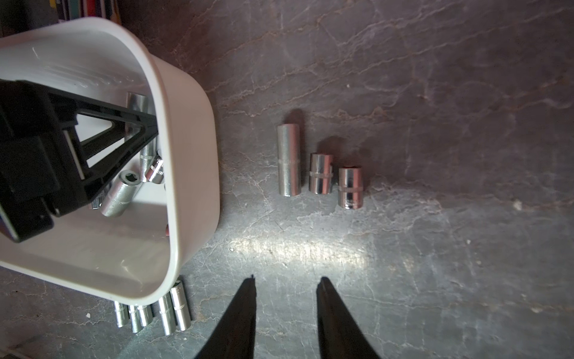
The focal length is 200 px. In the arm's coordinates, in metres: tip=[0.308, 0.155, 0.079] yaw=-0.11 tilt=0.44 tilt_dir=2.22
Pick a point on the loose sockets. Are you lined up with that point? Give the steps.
Loose sockets: pixel (120, 192)
Going straight down, the gripper lands at: (311, 232)
Gap right in the image ≈ -0.184 m
Gap up in the image ≈ 0.020 m
Image right, in the arm's axes = (cos(yaw), sin(yaw)) = (cos(-0.11), sin(-0.11)) = (0.994, -0.110)
Image up, in the arm's axes = (-sin(yaw), cos(yaw)) = (0.110, 0.994)
Move = gap right · image right + gap up · image up = -0.184 · (0.994, -0.110) + 0.020 · (0.110, 0.994) = (-0.181, 0.040) m
Goal = tip + move = (0.308, 0.155) + (-0.181, 0.040) = (0.127, 0.195) m
Distance to move = √((-0.181)² + 0.040²) = 0.185 m
Lined up (within 0.02 m)? 0.185 ≥ 0.02, so no
